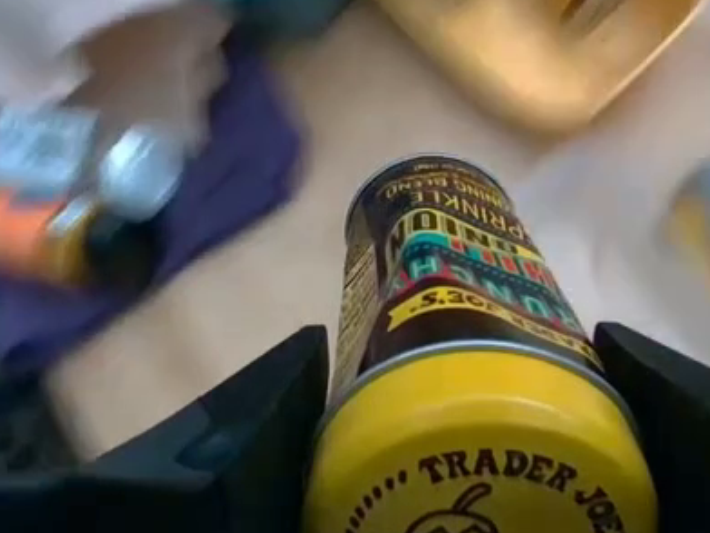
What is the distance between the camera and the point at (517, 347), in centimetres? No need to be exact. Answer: The point at (517, 347) sits about 8 cm away.
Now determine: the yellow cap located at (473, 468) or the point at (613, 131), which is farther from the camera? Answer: The point at (613, 131) is deeper.
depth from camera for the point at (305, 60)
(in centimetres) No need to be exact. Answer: Estimated at 36 cm.
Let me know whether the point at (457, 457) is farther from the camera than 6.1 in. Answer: No
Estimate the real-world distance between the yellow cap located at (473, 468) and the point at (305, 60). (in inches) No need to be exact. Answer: Approximately 13 in.
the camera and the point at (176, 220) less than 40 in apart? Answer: Yes
